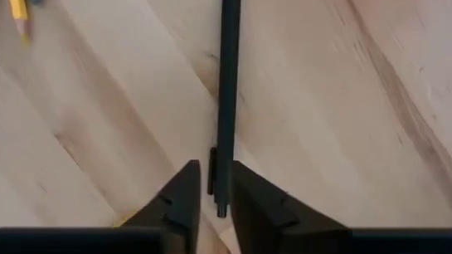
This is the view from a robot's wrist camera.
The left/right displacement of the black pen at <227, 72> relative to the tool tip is 1 centimeter to the right.
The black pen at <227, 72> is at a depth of 15 centimeters.
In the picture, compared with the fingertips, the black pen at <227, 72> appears higher.
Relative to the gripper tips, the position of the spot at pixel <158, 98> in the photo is higher.
